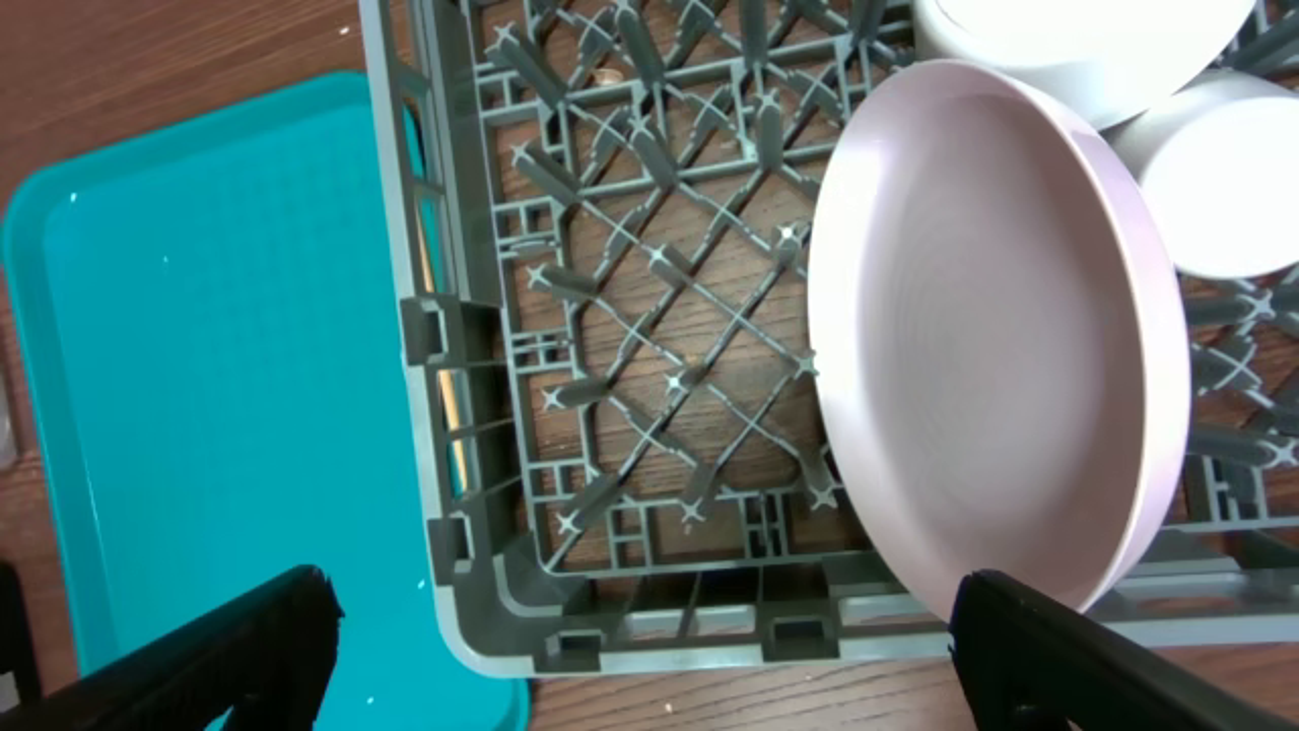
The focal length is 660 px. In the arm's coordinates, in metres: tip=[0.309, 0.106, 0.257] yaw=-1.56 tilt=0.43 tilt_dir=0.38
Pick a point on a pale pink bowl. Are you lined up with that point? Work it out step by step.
Pale pink bowl: pixel (995, 303)
Spot straight below the gripper: (727, 416)
Offset right in the picture ≈ 0.093 m
Offset up in the picture ≈ 0.052 m
Picture right, in the arm's axes = (cos(yaw), sin(yaw)) = (cos(-1.56), sin(-1.56)) = (0.011, -1.000)
Picture up, in the arm's axes = (-sin(yaw), cos(yaw)) = (1.000, 0.011)
Move = offset right · picture right + offset up · picture up = 0.093 · (0.011, -1.000) + 0.052 · (1.000, 0.011) = (0.053, -0.092) m
Target = tip + move = (0.309, 0.106) + (0.053, -0.092) = (0.362, 0.014) m
Distance to move = √(0.053² + (-0.092)²) = 0.106 m
Lined up (within 0.02 m)? 0.106 ≥ 0.02, so no
